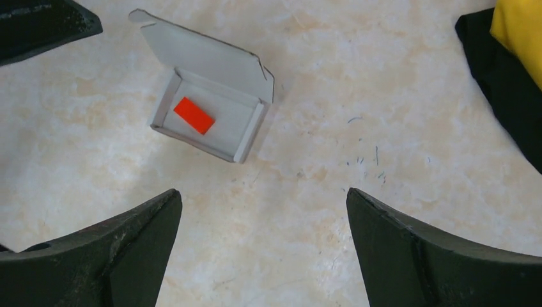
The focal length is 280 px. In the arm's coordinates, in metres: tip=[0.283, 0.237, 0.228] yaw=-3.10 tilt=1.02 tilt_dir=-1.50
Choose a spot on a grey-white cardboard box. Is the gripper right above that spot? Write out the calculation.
Grey-white cardboard box: pixel (220, 77)
Where the gripper would land: (275, 196)
Gap right in the image ≈ -0.065 m
Gap up in the image ≈ 0.142 m
Image right, in the arm's axes = (cos(yaw), sin(yaw)) = (cos(-3.10), sin(-3.10)) = (-0.999, -0.042)
Image up, in the arm's axes = (-sin(yaw), cos(yaw)) = (0.042, -0.999)
Move = gap right · image right + gap up · image up = -0.065 · (-0.999, -0.042) + 0.142 · (0.042, -0.999) = (0.071, -0.139) m
Target = tip + move = (0.283, 0.237) + (0.071, -0.139) = (0.354, 0.098) m
Distance to move = √(0.071² + (-0.139)²) = 0.156 m
Lined up (within 0.02 m)? 0.156 ≥ 0.02, so no
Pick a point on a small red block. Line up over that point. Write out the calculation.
Small red block: pixel (186, 110)
Where the gripper would land: (275, 196)
Gap right in the image ≈ -0.116 m
Gap up in the image ≈ 0.111 m
Image right, in the arm's axes = (cos(yaw), sin(yaw)) = (cos(-3.10), sin(-3.10)) = (-0.999, -0.042)
Image up, in the arm's axes = (-sin(yaw), cos(yaw)) = (0.042, -0.999)
Move = gap right · image right + gap up · image up = -0.116 · (-0.999, -0.042) + 0.111 · (0.042, -0.999) = (0.121, -0.106) m
Target = tip + move = (0.283, 0.237) + (0.121, -0.106) = (0.404, 0.131) m
Distance to move = √(0.121² + (-0.106)²) = 0.161 m
Lined up before moving (within 0.02 m)? 0.161 ≥ 0.02, so no
